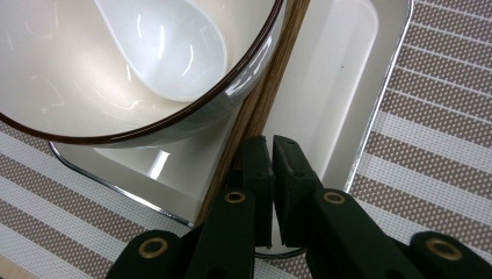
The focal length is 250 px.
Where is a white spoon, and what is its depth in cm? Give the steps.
Pixel: (168, 52)
Endpoints: (126, 61), (203, 15)
Size in pixels = √((203 − 126)² + (61 − 15)²) = 90 px
Physical size ≈ 4.1 cm
Depth = focal length × physical size / size in pixels = 250 × 4.1 / 90 = 11.4 cm
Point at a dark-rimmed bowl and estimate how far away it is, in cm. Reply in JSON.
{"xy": [59, 70], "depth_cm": 10.5}
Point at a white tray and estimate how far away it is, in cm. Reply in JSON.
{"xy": [341, 76], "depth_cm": 13.1}
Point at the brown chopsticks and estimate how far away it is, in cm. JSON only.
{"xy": [261, 111], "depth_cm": 10.8}
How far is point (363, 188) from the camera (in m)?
0.12
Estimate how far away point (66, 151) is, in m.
0.13
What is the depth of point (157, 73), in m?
0.12
